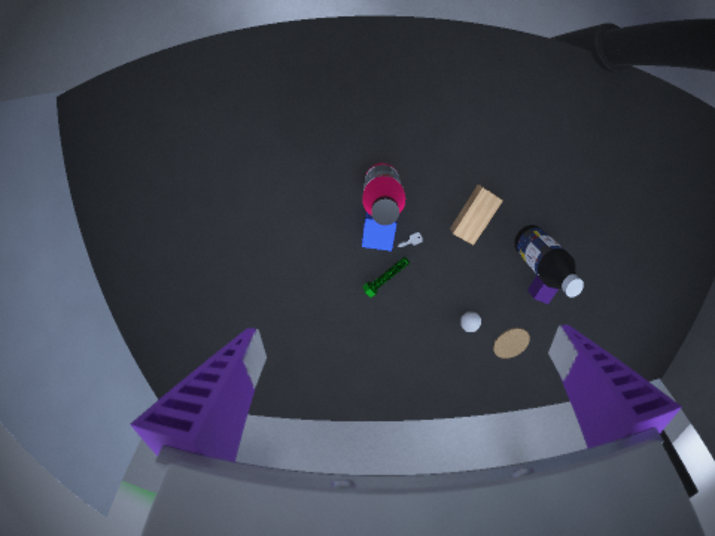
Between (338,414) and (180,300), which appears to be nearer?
(180,300)

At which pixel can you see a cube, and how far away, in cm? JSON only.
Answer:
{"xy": [377, 234], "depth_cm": 47.5}

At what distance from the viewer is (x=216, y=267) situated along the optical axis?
0.569 meters

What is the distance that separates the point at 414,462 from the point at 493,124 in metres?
2.583

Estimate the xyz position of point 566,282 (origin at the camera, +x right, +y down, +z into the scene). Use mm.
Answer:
(285, 20, 372)

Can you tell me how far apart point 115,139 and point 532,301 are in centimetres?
87.5

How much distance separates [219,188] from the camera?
1.628 feet

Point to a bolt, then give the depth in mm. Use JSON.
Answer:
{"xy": [385, 277], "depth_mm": 541}

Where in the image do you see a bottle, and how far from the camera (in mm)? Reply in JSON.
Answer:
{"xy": [385, 189], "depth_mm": 355}

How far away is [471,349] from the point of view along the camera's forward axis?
0.637 m

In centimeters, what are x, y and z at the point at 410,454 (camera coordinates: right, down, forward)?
(39.0, 146.3, 218.8)

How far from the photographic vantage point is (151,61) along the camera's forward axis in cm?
38.8

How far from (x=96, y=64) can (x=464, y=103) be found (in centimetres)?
170.6

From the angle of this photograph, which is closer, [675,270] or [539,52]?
[539,52]

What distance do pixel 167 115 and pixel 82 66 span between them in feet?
4.609

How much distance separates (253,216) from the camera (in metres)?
0.518

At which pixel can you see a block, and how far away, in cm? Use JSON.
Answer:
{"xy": [475, 215], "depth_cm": 47.4}

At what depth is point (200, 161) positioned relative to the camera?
0.474m

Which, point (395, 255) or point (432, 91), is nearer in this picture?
point (432, 91)

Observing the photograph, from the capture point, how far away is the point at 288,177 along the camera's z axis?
485mm

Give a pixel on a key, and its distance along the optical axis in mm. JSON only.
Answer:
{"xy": [411, 240], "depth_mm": 523}

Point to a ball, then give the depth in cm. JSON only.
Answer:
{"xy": [471, 322], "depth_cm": 55.8}

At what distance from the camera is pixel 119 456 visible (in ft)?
1.902
